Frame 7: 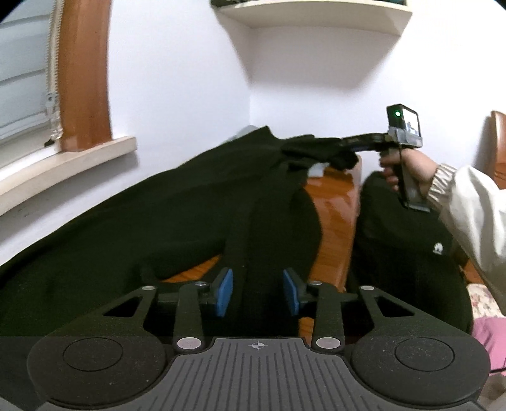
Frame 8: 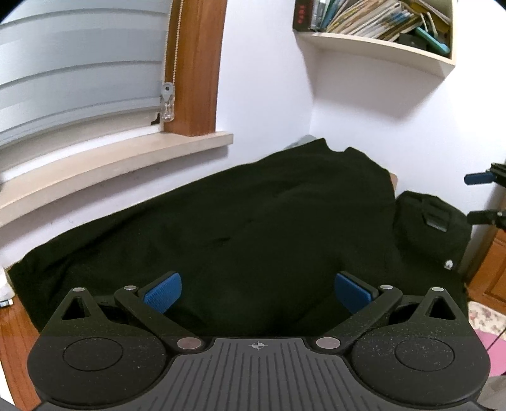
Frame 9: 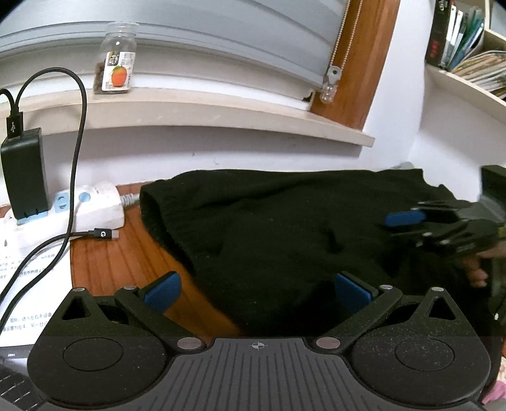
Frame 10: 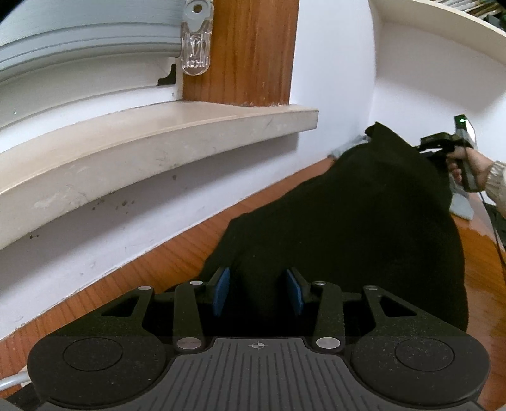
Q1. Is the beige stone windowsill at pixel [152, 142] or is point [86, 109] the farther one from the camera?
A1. point [86, 109]

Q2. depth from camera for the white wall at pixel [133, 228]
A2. 172 millimeters

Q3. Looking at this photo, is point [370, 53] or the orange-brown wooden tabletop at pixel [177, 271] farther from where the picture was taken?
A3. point [370, 53]

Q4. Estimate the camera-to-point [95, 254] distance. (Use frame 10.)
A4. 149 millimeters

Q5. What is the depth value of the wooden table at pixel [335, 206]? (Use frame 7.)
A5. 387 millimeters

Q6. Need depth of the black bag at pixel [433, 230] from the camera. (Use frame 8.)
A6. 662 millimeters

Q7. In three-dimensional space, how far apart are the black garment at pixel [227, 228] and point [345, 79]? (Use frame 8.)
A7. 793 millimeters

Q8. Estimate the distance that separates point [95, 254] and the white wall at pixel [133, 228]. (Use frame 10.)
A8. 39 millimeters

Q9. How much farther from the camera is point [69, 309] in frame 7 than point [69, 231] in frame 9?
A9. 29 millimeters

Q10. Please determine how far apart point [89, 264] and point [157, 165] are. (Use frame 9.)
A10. 163 millimeters

